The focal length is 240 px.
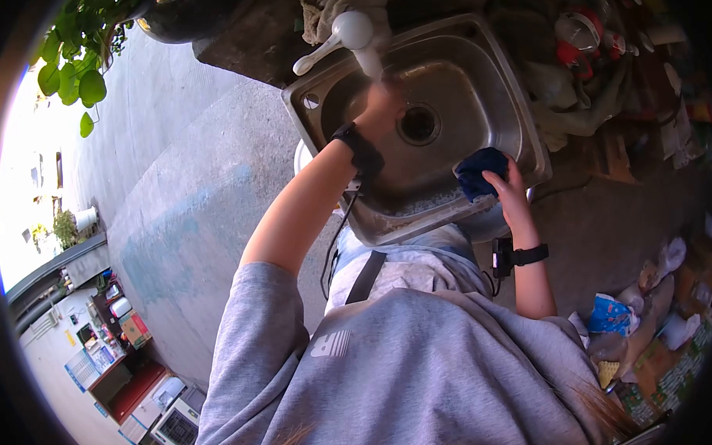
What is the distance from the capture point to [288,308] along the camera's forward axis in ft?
0.705

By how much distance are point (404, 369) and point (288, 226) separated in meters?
0.172

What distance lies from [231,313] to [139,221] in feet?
10.308

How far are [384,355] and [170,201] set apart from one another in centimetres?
233.0

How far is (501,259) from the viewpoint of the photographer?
34.3cm

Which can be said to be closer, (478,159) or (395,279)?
(478,159)

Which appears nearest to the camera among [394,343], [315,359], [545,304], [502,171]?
[315,359]

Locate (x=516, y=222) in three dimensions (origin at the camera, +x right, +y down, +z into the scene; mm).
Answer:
(246, 2, 311)

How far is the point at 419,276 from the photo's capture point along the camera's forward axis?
0.384 metres

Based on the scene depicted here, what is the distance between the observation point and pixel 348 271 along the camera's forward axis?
0.521 meters

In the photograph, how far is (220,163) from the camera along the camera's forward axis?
150.0 cm

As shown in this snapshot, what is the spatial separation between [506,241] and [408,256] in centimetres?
20.0

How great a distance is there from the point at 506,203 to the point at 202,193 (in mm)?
1910

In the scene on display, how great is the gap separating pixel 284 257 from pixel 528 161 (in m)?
0.475

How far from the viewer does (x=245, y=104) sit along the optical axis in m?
1.392

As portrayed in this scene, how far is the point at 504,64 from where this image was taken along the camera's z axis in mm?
321

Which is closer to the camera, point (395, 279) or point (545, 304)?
point (545, 304)

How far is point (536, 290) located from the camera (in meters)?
0.278

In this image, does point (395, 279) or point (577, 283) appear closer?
point (395, 279)

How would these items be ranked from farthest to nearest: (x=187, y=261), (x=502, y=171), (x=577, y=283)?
1. (x=187, y=261)
2. (x=577, y=283)
3. (x=502, y=171)

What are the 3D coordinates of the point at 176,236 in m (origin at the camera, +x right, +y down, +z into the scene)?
(-1.681, 0.144, 1.789)

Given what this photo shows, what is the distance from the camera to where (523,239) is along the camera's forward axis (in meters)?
0.305

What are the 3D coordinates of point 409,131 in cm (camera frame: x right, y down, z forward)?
(13.4, -22.8, 56.6)
